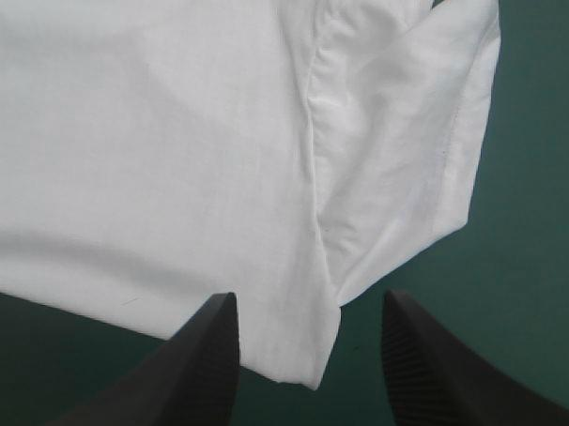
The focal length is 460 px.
jaw tips to the white T-shirt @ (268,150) forward along the gripper's pointing direction = 184 mm
jaw tips to the sleeve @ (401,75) forward along the gripper's pointing direction = 166 mm
left or right from the fingertips to the white T-shirt = left
the sleeve lateral position vs fingertips = 55 mm to the right
